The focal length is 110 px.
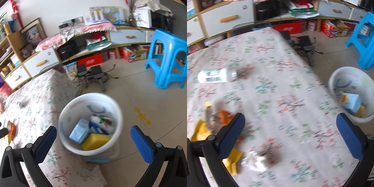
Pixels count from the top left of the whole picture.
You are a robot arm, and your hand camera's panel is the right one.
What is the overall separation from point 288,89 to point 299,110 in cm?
5.4

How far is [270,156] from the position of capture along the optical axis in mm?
173

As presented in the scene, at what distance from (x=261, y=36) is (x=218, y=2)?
1.848 feet

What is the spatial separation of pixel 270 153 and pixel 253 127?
0.06m

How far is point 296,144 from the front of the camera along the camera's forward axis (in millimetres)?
184

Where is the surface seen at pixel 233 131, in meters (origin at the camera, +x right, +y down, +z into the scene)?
(-0.042, 0.034, 0.087)

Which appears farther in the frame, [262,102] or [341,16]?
[341,16]

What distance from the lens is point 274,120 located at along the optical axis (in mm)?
210

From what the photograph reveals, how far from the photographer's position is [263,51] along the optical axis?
1.014 feet

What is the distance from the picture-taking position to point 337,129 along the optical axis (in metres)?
0.19

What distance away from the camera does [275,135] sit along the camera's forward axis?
195 millimetres

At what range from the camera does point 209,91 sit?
0.788 ft

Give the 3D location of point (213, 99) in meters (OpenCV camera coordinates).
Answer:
(-0.163, 0.019, 0.230)

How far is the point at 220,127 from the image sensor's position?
0.20 m

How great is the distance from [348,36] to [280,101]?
4.271ft

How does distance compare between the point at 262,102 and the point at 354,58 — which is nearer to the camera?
the point at 262,102

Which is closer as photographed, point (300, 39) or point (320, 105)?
point (320, 105)
